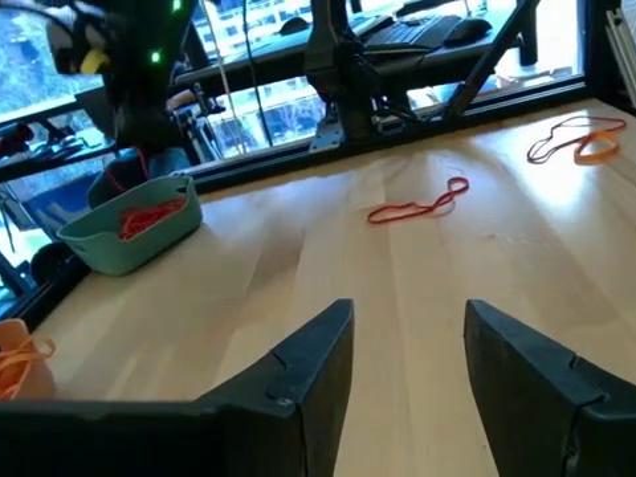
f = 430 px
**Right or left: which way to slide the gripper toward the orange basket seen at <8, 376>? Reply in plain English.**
In the photo, the orange basket seen at <8, 376> is found to the left of the gripper.

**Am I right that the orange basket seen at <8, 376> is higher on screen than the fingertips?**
No.

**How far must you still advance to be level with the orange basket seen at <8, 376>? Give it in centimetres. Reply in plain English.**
The orange basket seen at <8, 376> lies ahead of the gripper tips, along the gripper axis, by 16 centimetres.

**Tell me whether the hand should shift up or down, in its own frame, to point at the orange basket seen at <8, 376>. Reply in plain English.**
In the gripper frame, pointing straight at the orange basket seen at <8, 376> requires the gripper to move down.

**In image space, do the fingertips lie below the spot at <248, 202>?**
Yes.

